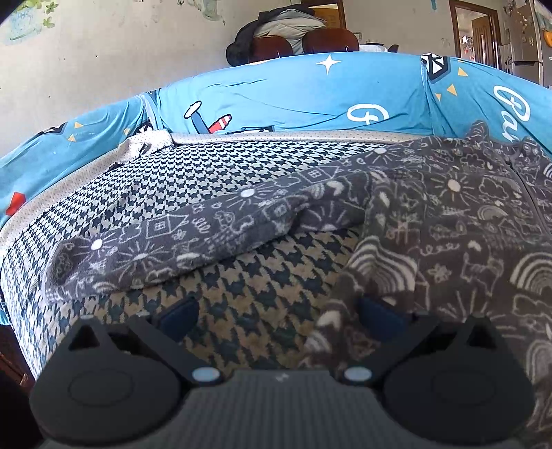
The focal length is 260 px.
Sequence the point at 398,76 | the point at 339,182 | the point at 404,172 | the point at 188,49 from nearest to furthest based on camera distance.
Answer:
the point at 339,182
the point at 404,172
the point at 398,76
the point at 188,49

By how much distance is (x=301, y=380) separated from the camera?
5.8 cm

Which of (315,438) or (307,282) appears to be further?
(307,282)

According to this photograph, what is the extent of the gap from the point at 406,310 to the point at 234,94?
0.560 metres

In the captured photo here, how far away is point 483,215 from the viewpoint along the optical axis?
0.639ft

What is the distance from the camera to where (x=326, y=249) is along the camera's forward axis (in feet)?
0.664

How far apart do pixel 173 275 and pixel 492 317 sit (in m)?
0.223

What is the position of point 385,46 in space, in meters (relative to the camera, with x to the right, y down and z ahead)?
(0.790, -1.451, 1.433)

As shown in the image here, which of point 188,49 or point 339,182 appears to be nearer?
point 339,182

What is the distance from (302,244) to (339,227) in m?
0.036

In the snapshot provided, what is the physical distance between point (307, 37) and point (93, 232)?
65.70 inches

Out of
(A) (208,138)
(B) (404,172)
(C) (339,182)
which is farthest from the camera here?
(A) (208,138)

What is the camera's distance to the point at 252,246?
0.653ft

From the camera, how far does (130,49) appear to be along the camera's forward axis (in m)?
0.812

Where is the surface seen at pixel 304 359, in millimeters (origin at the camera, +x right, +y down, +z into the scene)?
(11, 59, 116)

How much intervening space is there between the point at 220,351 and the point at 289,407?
0.097 metres

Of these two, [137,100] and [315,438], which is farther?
[137,100]

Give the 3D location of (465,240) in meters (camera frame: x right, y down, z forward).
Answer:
(0.136, 0.002, 0.155)

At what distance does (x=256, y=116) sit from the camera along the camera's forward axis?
20.09 inches

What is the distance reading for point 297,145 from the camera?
425mm

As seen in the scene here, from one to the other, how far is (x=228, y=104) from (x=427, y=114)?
1.392ft

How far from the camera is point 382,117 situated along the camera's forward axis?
0.399 meters

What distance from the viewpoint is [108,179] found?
0.443 meters
